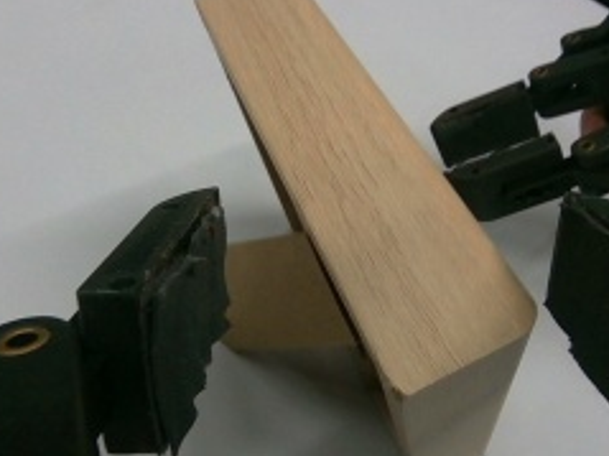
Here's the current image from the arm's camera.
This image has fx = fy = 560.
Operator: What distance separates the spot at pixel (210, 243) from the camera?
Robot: 0.093 meters.
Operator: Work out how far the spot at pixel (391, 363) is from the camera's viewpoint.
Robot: 0.092 meters.
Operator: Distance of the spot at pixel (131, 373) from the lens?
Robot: 0.072 meters.
